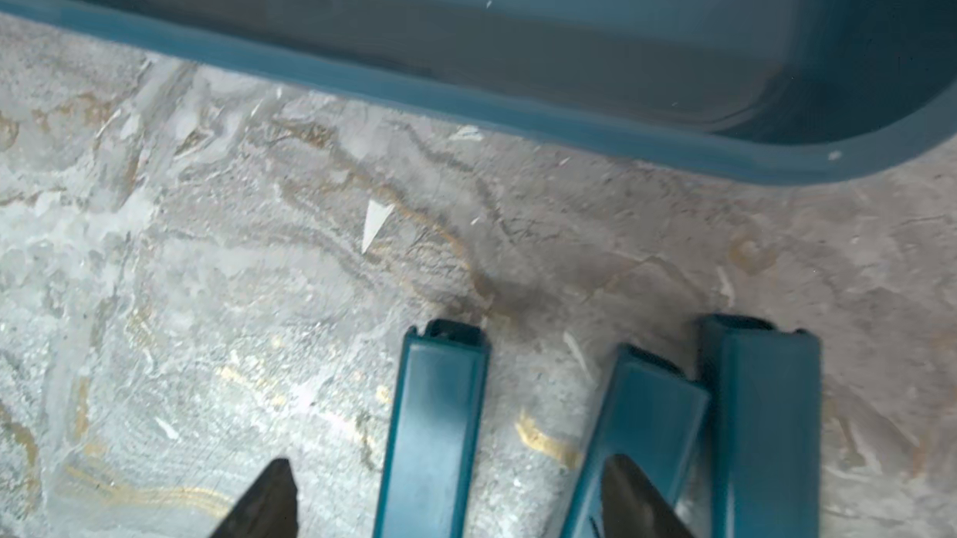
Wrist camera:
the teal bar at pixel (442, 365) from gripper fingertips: 2.5 inches.
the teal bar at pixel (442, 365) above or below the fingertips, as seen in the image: Above.
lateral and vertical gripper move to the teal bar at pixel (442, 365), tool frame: Left by 0.2 inches and down by 1.0 inches.
